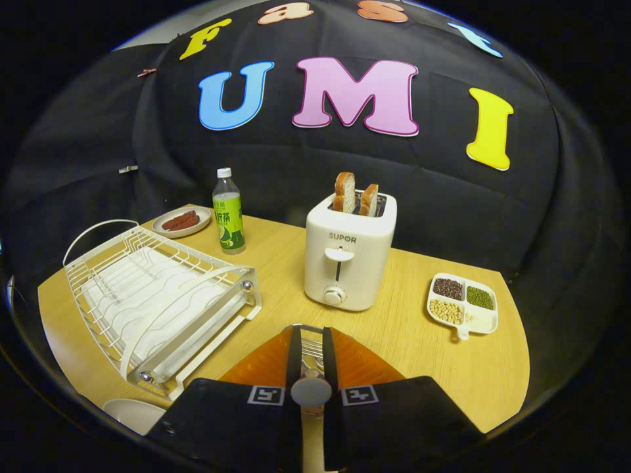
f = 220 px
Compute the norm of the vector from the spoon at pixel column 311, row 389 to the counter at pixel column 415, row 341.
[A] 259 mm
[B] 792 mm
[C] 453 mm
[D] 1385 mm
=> A
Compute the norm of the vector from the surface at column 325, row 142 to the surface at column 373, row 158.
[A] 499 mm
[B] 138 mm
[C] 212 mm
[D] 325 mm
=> B
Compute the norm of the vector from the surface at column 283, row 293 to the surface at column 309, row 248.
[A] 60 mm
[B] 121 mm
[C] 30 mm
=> B
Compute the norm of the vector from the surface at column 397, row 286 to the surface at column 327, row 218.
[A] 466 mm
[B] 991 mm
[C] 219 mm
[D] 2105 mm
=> C
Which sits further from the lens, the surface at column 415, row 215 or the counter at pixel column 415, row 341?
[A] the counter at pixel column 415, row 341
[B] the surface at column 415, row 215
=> B
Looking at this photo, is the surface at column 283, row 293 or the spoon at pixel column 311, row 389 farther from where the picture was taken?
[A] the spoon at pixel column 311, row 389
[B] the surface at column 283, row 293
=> B
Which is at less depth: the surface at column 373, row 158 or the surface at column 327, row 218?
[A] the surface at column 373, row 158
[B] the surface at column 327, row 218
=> B
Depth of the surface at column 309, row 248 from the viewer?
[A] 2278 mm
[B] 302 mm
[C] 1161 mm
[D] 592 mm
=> B
